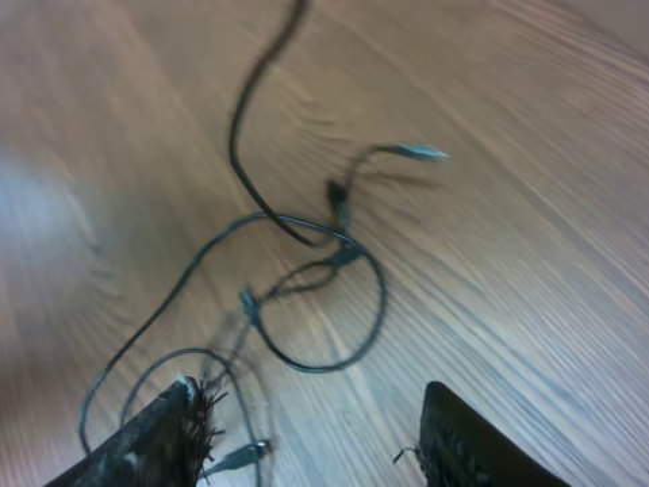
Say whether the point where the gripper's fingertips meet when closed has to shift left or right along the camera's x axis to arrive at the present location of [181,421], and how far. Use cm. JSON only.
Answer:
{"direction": "left", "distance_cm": 2.3}

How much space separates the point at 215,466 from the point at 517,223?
0.330 meters

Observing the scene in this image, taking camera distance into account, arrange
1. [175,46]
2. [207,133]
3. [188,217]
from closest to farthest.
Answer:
[188,217] < [207,133] < [175,46]

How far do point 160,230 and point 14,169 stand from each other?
25.5cm

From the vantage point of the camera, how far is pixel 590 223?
0.364 metres

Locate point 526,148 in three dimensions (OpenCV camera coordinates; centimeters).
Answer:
(18.4, -8.7, 40.0)

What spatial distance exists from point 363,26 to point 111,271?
38.8 centimetres

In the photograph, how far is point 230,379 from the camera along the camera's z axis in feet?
1.280

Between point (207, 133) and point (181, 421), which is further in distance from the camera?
point (207, 133)

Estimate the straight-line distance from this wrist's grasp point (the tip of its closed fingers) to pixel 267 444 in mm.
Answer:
304

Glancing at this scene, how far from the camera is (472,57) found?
1.468 ft

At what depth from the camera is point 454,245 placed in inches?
15.15

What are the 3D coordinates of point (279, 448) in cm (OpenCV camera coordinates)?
(-3.7, 16.9, 36.1)

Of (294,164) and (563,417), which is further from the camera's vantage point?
(294,164)

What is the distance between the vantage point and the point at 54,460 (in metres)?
0.404

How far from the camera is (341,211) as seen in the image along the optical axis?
0.421m

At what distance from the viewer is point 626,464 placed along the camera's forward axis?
0.995 ft

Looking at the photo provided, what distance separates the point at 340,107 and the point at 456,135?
0.125 metres

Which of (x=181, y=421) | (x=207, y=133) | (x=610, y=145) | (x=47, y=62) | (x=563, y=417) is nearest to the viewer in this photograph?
(x=181, y=421)

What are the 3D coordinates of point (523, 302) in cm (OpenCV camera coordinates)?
(16.1, 4.8, 35.6)

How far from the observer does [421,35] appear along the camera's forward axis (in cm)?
47.2

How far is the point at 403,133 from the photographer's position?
1.429 feet

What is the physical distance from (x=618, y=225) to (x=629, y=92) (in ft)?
0.432

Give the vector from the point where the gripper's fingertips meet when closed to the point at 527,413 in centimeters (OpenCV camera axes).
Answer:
(15.3, 9.2, 23.3)

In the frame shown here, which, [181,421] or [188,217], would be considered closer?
[181,421]

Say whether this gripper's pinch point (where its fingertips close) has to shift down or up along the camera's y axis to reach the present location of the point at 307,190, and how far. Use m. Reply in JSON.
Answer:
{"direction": "up", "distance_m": 0.088}

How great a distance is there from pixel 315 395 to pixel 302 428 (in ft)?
0.091
